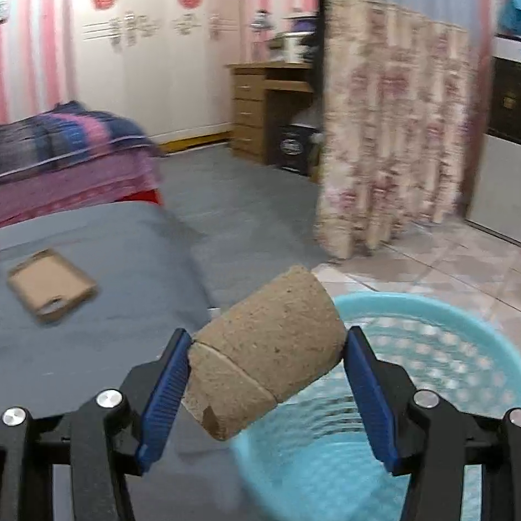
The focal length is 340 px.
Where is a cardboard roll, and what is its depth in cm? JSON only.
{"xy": [265, 359], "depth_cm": 11.1}
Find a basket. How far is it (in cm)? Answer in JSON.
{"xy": [478, 370], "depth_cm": 27.1}
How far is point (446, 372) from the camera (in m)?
0.307
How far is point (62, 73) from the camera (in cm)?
239.6
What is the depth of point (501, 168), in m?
1.357
